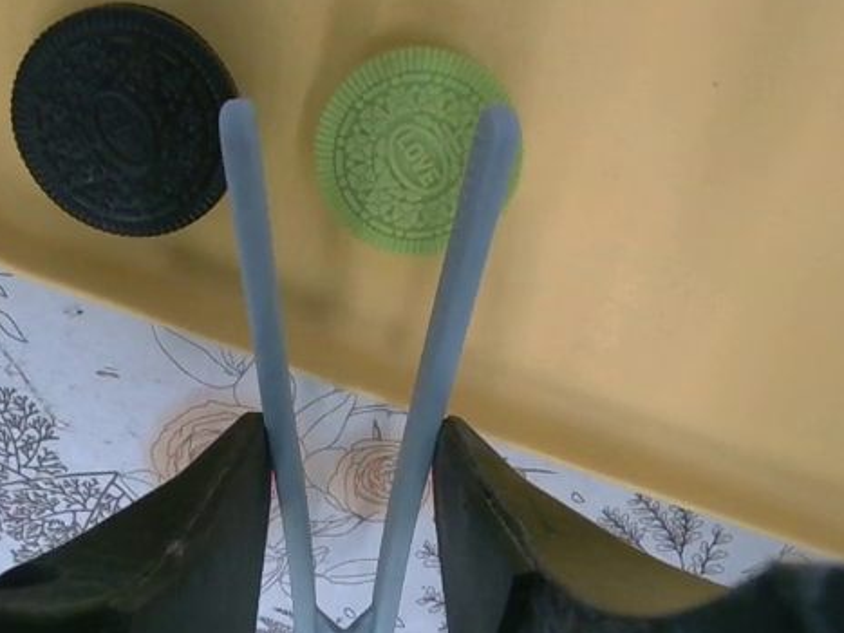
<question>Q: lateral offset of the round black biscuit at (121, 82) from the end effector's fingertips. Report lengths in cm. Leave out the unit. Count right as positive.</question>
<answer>-4.5</answer>
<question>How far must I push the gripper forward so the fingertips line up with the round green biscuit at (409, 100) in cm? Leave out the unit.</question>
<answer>5.8</answer>
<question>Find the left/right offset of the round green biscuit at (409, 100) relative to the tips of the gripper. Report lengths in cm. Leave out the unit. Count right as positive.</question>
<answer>1.2</answer>
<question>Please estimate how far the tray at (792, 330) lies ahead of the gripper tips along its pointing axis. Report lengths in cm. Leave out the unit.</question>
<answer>4.1</answer>
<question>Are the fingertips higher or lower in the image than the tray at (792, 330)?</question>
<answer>lower</answer>
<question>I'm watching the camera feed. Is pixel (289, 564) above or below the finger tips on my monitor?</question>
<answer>below</answer>
